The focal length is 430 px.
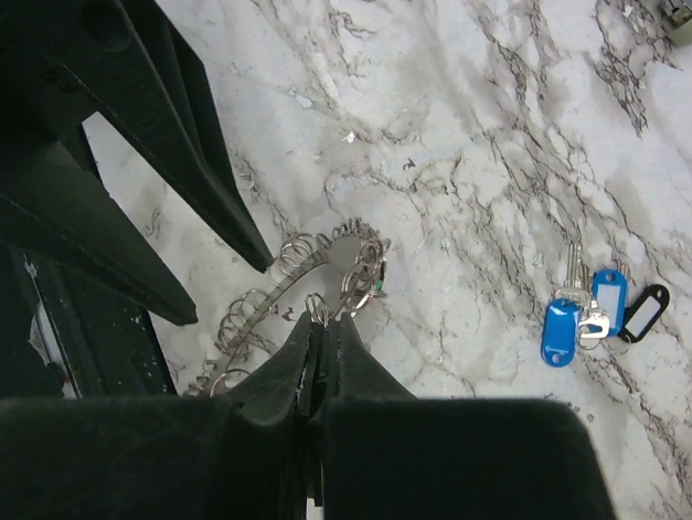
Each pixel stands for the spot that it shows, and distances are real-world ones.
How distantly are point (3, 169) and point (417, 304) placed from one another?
247 millimetres

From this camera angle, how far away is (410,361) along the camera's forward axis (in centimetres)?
30.6

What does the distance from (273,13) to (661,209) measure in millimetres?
313

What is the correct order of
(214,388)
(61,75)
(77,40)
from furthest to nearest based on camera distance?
(214,388) > (61,75) > (77,40)

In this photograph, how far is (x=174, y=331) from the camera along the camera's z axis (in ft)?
1.00

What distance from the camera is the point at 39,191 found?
0.12 meters

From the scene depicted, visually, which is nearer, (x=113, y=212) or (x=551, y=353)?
(x=113, y=212)

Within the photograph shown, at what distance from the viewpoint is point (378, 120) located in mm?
307

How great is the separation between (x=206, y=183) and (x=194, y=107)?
0.04 metres

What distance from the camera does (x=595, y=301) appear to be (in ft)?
1.00

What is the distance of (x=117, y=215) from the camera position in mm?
148

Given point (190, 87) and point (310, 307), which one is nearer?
point (190, 87)

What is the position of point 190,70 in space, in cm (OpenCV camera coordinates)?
(-5.1, -6.3, 14.3)

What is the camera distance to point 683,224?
1.015 feet

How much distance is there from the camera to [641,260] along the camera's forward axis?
1.013 ft

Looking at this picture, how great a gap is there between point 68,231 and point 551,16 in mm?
340

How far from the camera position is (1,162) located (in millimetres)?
110

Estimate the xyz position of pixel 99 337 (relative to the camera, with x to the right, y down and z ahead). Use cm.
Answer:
(-17.3, 5.4, 30.3)

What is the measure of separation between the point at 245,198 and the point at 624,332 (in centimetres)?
28.5

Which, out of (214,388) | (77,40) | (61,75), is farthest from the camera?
(214,388)

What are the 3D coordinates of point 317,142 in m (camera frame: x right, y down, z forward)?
(-0.020, -0.082, 0.307)

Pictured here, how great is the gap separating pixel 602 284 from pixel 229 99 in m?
0.29
